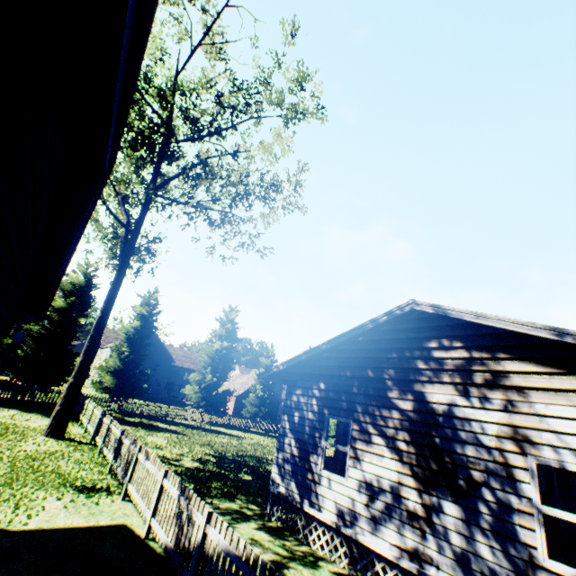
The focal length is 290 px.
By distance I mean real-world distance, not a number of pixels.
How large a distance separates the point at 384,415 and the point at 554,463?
11.0 feet

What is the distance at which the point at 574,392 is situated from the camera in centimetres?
518

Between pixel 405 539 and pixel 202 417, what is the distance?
27479 millimetres

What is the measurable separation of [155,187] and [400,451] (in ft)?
53.9

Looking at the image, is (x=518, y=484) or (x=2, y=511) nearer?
(x=518, y=484)

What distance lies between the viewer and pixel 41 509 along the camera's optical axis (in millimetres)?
6992

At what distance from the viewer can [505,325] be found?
591cm

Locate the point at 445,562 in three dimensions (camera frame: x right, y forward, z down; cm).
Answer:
(307, 560, 534)

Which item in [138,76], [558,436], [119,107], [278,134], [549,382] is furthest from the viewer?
[278,134]

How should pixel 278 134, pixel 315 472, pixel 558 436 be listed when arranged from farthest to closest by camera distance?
pixel 278 134
pixel 315 472
pixel 558 436

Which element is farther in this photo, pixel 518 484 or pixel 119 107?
pixel 518 484

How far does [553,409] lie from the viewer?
209 inches

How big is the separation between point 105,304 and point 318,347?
12.6 m

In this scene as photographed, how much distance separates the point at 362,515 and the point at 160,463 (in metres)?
5.30

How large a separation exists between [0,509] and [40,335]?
833 inches

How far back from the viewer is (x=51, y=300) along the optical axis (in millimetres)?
8086

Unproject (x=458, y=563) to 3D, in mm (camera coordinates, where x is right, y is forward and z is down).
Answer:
(3234, 5461, 5231)

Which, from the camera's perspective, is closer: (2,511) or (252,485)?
(2,511)

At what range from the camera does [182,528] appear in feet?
19.1

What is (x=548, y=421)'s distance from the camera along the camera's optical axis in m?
5.29

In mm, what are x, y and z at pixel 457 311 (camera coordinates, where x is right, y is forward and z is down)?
(3926, 6664, 552)

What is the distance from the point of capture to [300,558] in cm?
712

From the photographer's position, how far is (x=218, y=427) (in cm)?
2941
